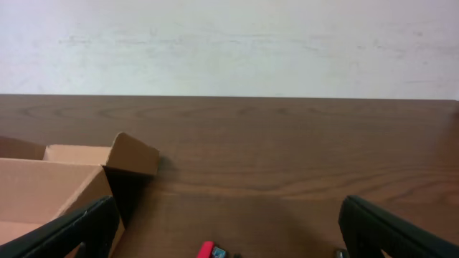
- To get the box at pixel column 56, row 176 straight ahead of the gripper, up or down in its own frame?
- Down.
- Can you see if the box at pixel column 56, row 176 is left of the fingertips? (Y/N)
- Y.
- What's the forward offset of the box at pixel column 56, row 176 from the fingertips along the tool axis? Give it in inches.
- About 5.0 in.
